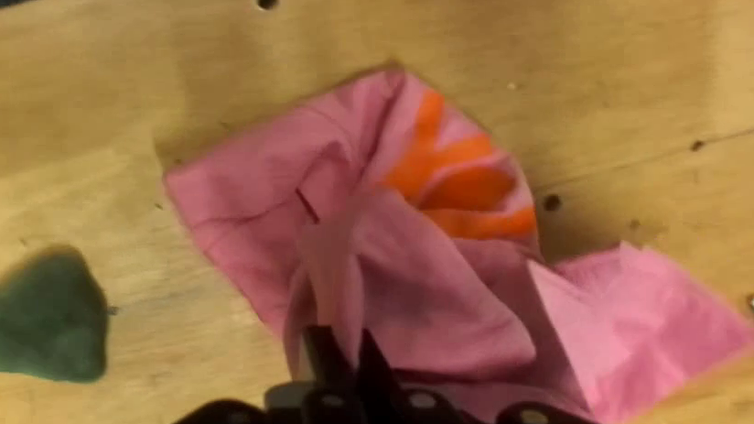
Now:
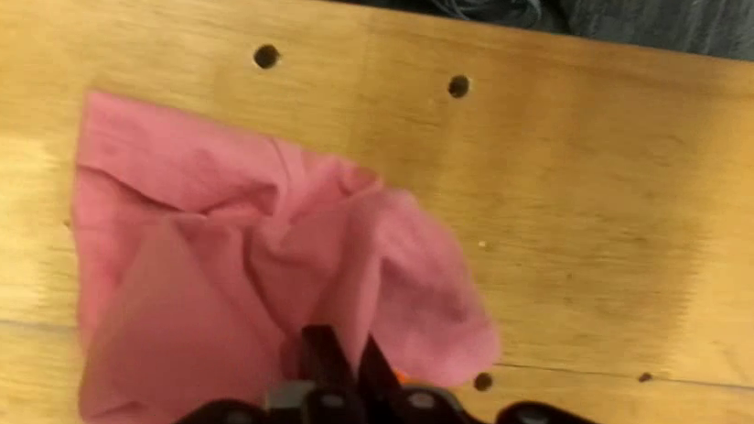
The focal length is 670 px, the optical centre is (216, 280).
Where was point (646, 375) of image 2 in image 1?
[697, 143]
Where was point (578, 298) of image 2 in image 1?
[612, 97]
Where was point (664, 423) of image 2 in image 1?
[724, 176]
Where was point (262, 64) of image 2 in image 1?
[266, 6]
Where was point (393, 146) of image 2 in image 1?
[405, 32]
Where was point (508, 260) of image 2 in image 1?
[538, 90]
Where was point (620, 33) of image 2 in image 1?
out of view
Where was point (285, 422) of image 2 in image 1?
on the gripper
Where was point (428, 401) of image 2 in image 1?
on the gripper
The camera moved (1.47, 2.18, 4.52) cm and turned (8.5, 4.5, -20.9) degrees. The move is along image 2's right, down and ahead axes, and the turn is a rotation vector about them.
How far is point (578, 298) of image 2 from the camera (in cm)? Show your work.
In image 1: (612, 97)
Lens distortion: small
Without the rotation = (612, 97) rotated by (-8.5, -4.5, 20.9) degrees = (559, 338)
Shift in y = 338 − 298 = 40 px
Pixels from centre = 338 − 280 = 58 px
Depth = (focal length × move down − pixels from centre × move ahead) ÷ shift = (670 × 2.18 − 58 × 4.52) ÷ 40 = (1460.6 − 262.16) ÷ 40 = 1198.44 ÷ 40 = 30.0 cm
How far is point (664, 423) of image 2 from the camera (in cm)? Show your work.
In image 1: (724, 176)
Lens distortion: small
Without the rotation = (724, 176) rotated by (-8.5, -4.5, 20.9) degrees = (636, 446)
Shift in x = 636 − 664 = -28 px
Pixels from centre = 636 − 216 = 420 px
Depth = (focal length × move right − pixels from centre × move ahead) ÷ shift = (670 × 1.47 − 420 × 4.52) ÷ (-28) = (984.9 − 1898.4) ÷ (-28) = -913.5 ÷ (-28) = 32.6 cm
